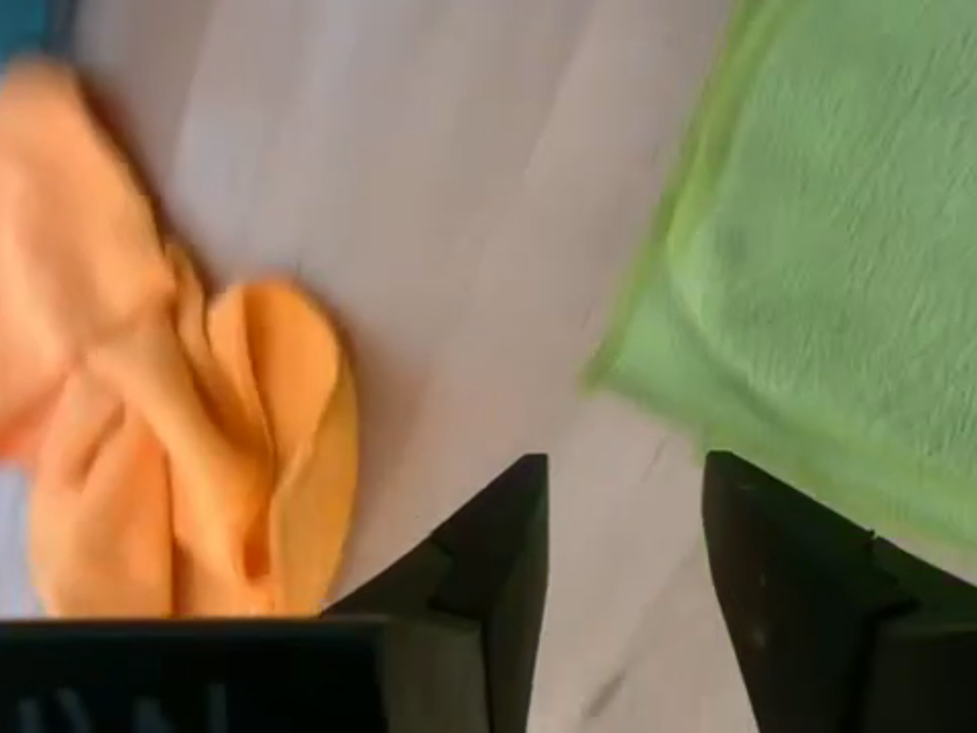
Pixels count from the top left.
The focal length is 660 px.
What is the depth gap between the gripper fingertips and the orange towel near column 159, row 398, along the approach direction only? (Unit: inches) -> The orange towel near column 159, row 398 is 4.6 in ahead.
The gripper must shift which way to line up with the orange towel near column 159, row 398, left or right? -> Left.
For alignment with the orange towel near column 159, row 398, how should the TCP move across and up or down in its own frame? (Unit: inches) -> It's 5.9 in to the left and 1.2 in down.
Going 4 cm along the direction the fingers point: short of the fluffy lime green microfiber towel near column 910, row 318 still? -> Yes.
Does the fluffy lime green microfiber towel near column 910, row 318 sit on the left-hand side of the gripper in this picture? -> No.
